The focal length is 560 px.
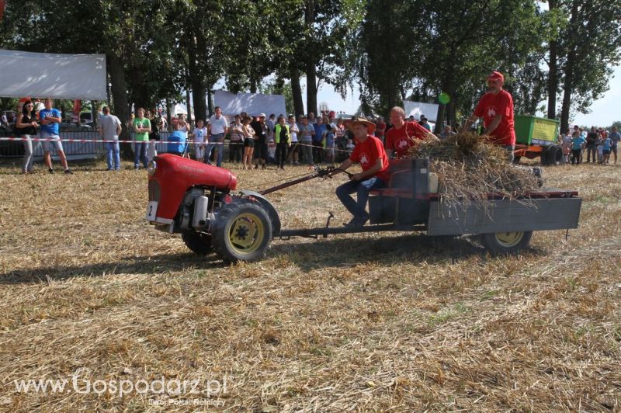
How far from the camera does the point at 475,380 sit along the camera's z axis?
3326mm

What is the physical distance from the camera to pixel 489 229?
6.27m

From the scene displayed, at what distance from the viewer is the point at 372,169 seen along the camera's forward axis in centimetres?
644

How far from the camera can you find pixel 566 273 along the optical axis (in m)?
5.55

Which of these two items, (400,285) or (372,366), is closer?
(372,366)

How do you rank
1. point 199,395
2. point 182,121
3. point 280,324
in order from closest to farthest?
point 199,395 < point 280,324 < point 182,121

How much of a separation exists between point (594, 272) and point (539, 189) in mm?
1385

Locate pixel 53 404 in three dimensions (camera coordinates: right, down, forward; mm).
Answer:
(-1356, 1045, 2953)

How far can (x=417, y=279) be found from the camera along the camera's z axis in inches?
209

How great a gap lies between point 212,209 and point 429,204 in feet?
7.60

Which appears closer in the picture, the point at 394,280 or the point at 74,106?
the point at 394,280

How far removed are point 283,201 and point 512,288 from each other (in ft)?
18.9

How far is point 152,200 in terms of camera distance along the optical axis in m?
5.52

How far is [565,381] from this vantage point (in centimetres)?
331

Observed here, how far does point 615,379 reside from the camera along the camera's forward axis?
3.36 m

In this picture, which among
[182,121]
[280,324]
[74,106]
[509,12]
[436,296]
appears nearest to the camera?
[280,324]

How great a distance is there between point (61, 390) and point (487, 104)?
5.62 meters

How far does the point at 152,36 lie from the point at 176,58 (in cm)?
353

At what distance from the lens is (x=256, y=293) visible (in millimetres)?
4836

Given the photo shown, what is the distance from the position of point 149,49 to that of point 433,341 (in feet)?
47.6

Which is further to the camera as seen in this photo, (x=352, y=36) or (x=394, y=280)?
(x=352, y=36)

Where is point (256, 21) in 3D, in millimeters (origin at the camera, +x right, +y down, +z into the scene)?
(-1758, -6033, 18266)

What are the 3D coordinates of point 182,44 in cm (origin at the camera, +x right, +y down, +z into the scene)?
(-428, -539, 1867)
